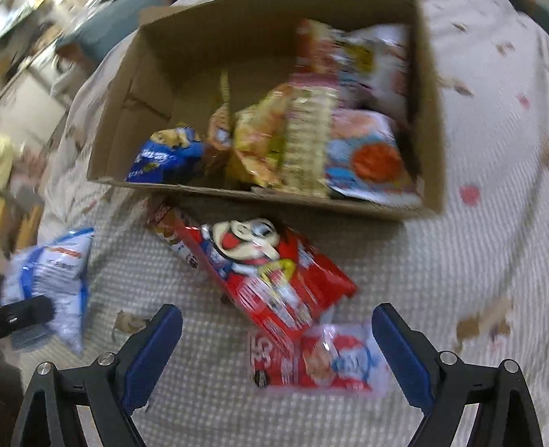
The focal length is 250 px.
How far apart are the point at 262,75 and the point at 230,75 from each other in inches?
1.65

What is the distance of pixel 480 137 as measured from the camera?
7.76 inches

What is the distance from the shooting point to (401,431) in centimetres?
11.9

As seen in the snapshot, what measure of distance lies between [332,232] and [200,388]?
0.170 meters

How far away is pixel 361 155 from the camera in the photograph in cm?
16.3

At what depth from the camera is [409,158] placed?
178mm

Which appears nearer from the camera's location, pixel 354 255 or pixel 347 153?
pixel 347 153

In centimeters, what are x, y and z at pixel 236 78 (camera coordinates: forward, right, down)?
(26.0, -4.5, -17.1)

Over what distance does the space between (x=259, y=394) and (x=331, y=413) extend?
2.21 inches

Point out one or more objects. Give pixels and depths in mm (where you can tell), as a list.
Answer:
- cardboard box (221, 202)
- large red snack bag (271, 272): 130 mm

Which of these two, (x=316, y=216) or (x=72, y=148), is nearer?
(x=316, y=216)

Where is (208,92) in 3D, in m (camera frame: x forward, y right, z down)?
(0.268, -0.079, -0.159)

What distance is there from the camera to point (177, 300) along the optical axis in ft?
0.670

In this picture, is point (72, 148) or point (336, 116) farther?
point (72, 148)

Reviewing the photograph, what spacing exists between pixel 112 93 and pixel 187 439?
0.325m

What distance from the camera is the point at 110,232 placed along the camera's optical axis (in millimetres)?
248

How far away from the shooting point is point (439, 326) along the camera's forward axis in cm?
14.7

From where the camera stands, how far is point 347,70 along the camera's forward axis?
180 mm
